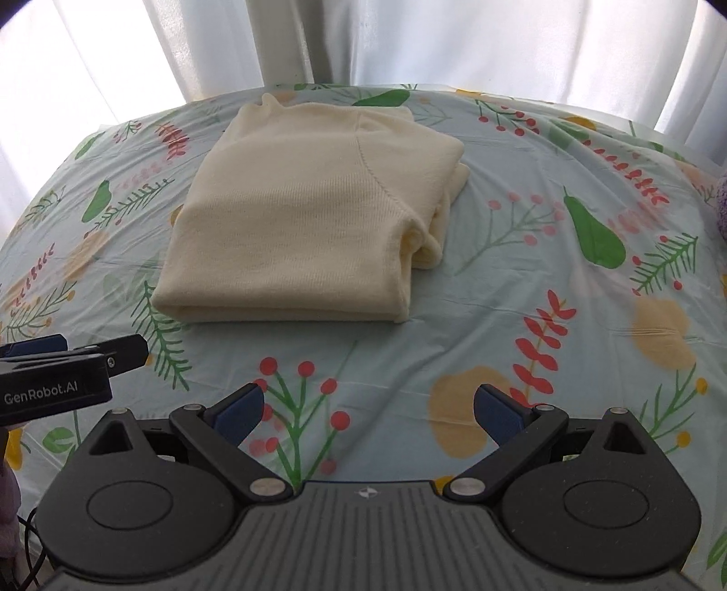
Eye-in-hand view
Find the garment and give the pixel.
(309, 218)
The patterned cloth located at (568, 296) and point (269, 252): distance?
22.1 cm
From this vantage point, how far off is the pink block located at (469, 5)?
no pink block in this image
